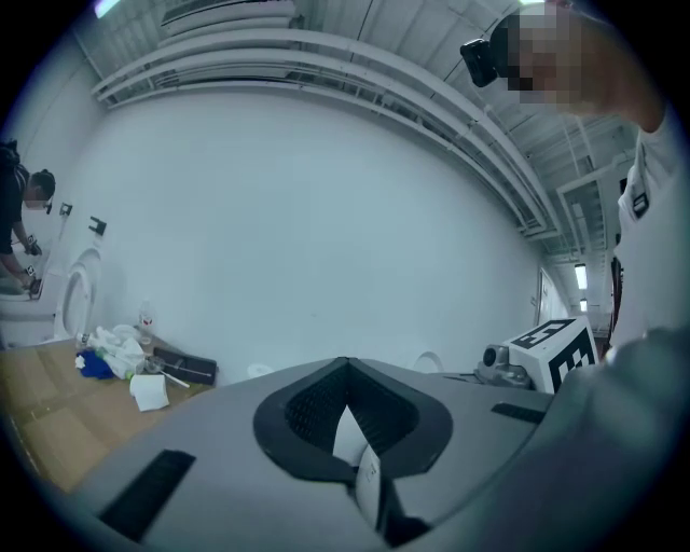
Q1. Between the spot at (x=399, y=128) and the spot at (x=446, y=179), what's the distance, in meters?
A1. Roughly 0.559 meters.

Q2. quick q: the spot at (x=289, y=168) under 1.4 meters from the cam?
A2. Yes.

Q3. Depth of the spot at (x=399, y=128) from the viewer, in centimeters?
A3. Roughly 100.7 centimeters.

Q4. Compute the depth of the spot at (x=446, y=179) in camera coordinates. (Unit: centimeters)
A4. 106.3 centimeters or so.

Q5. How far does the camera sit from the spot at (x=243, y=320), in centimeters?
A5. That's 66.5 centimeters.

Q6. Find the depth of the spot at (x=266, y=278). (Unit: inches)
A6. I'd estimate 27.9 inches.

